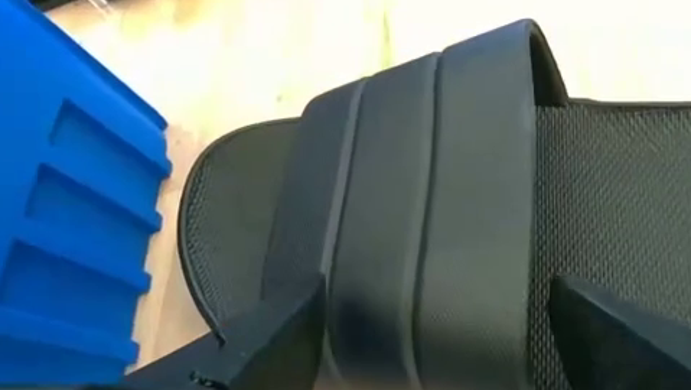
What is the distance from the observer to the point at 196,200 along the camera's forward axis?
0.630 feet

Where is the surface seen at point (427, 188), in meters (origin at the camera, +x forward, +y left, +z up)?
(0.122, -0.022, 0.002)

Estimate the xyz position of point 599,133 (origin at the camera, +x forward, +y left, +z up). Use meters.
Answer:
(0.142, -0.081, 0.020)

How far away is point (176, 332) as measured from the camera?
208mm

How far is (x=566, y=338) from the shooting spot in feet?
0.299

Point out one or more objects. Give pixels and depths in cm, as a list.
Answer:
- black sandal [672,214]: 12.3 cm
- bin [22,201]: 17.7 cm

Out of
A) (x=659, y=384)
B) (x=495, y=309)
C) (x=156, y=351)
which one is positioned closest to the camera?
(x=659, y=384)

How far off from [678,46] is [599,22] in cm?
3.5

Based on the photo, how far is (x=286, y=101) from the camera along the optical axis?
25.4 centimetres

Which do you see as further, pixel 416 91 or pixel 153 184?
pixel 153 184

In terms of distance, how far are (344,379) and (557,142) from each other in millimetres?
98

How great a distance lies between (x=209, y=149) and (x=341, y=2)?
0.133 metres

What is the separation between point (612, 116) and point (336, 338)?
11.1cm

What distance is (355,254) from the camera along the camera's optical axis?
0.125m

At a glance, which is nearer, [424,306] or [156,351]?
[424,306]

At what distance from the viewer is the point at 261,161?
19.3 cm

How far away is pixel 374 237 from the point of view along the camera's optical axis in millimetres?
124

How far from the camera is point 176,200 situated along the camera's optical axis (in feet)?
0.821
